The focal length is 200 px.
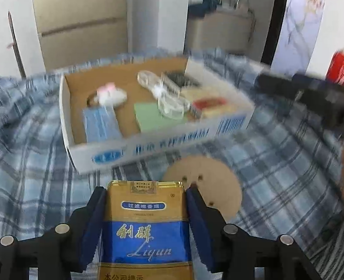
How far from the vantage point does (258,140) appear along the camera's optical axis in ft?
0.878

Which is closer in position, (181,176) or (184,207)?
(184,207)

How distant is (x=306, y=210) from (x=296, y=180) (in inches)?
1.81

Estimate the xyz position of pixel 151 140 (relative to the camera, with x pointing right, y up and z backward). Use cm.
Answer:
(-2.1, -0.1, -19.8)

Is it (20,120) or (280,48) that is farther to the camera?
(280,48)

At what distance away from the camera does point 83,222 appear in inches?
2.97

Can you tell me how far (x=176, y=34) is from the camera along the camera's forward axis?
4.273 ft

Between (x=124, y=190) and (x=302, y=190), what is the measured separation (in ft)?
0.737

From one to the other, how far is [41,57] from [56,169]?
1.505 metres

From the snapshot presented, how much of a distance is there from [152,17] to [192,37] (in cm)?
37.7

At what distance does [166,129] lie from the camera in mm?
196

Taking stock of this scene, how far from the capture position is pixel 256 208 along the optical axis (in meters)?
0.187

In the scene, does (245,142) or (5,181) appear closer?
(5,181)

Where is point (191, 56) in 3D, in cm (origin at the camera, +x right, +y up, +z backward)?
(4.8, 19.0, -42.1)

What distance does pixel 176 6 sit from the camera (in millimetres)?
1138

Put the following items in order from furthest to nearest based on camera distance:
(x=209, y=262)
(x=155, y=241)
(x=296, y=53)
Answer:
(x=296, y=53)
(x=155, y=241)
(x=209, y=262)

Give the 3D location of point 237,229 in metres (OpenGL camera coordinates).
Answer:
(0.030, -0.039, -0.078)

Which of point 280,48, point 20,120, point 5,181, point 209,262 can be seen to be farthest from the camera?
point 280,48

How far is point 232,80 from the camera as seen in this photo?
37.6 cm

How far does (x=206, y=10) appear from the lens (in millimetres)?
1205

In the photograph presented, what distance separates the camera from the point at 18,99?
0.244 m

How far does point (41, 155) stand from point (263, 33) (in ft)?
7.186

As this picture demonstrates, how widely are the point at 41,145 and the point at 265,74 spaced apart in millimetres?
256
